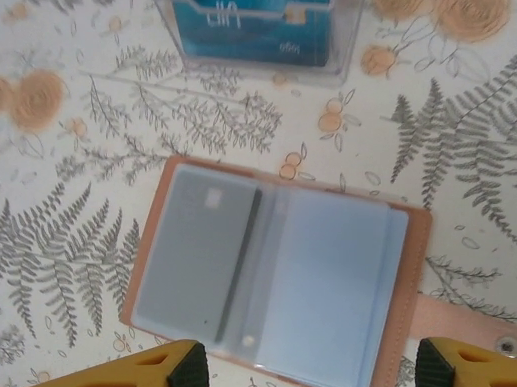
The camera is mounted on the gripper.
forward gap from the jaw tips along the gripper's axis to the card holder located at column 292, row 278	10.1 centimetres.
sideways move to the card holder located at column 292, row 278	Left: 1.0 centimetres.
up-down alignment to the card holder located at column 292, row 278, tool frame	Down: 4.8 centimetres.
